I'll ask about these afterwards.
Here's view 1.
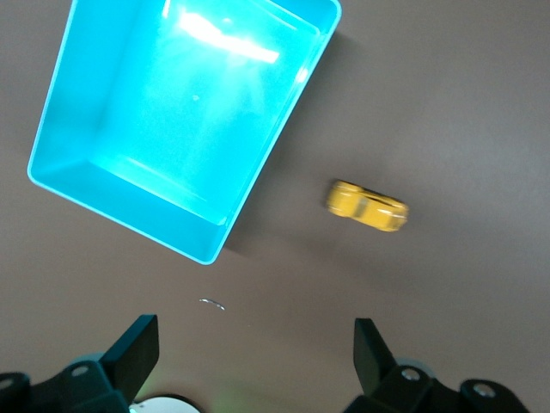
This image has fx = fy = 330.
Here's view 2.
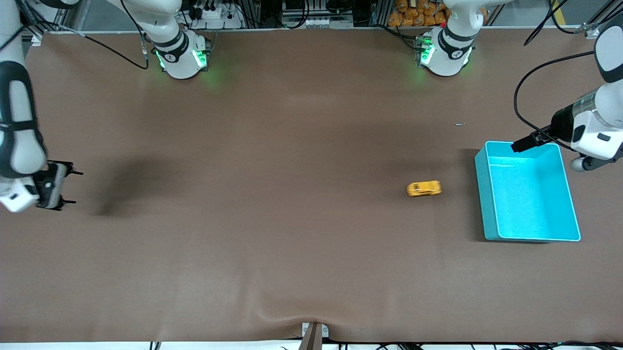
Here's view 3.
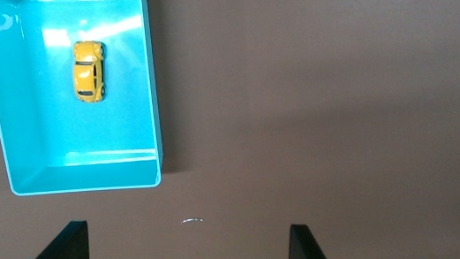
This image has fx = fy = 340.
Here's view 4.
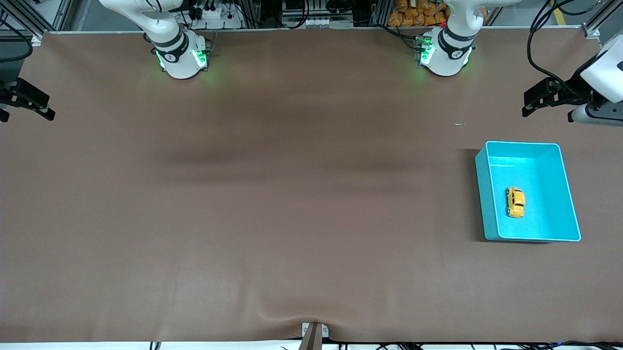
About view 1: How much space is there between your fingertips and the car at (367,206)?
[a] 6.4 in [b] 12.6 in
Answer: [b] 12.6 in
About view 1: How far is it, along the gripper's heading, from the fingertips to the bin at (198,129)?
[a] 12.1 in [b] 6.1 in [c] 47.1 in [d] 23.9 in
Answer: [a] 12.1 in
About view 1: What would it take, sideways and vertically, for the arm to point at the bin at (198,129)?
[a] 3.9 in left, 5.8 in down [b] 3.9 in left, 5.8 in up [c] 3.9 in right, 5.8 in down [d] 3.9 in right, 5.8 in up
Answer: [b] 3.9 in left, 5.8 in up
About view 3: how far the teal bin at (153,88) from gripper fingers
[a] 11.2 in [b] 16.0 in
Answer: [b] 16.0 in
